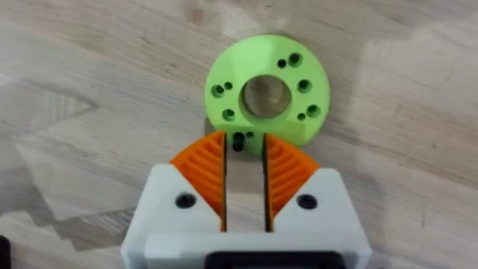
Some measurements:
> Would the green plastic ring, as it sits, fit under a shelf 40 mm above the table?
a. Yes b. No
a. Yes
